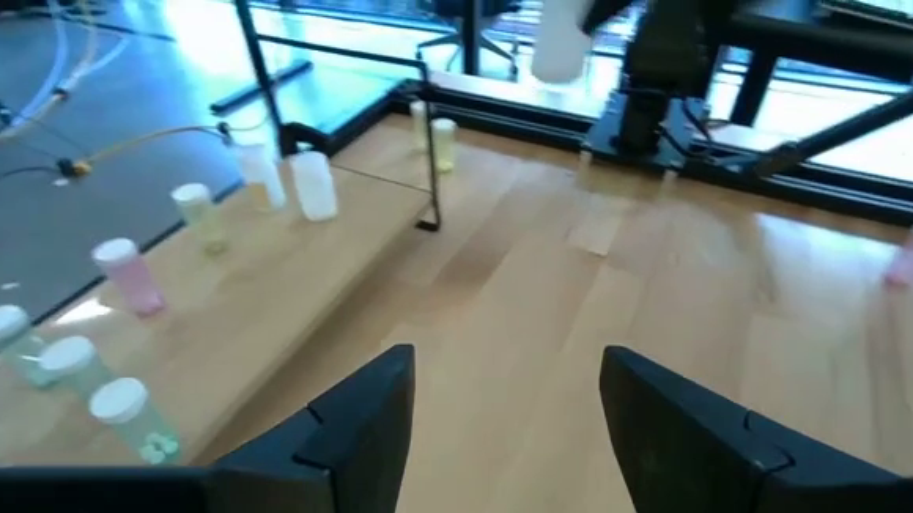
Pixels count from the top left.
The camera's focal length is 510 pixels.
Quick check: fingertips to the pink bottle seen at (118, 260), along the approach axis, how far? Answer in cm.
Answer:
26.0 cm.
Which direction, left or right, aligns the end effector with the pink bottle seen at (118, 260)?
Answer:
Left.
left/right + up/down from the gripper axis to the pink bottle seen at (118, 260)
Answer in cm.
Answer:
Left 26.4 cm, then down 5.3 cm.
